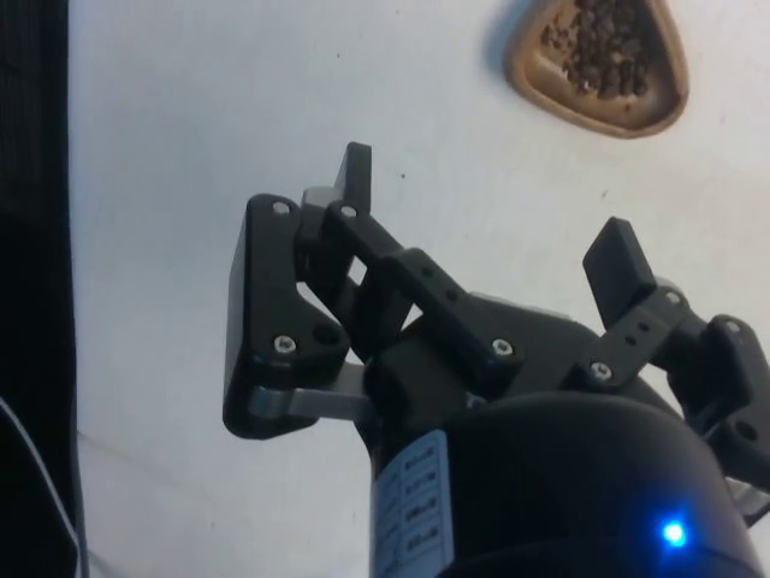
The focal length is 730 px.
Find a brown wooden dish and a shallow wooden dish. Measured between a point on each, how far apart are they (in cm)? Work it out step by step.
Brown wooden dish: pixel (551, 48), depth ≈ 36.2 cm
Shallow wooden dish: pixel (535, 75), depth ≈ 36.5 cm
Difference in the image plane ≈ 1.4 cm
Depth difference = 36.5 − 36.2 = 0.3 cm
Straight-line distance = √(difference in the image plane² + depth difference²) = √(1.4² + 0.3²) = 1.4 cm
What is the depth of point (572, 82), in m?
0.371
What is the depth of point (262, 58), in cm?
38.0
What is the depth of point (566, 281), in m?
0.460
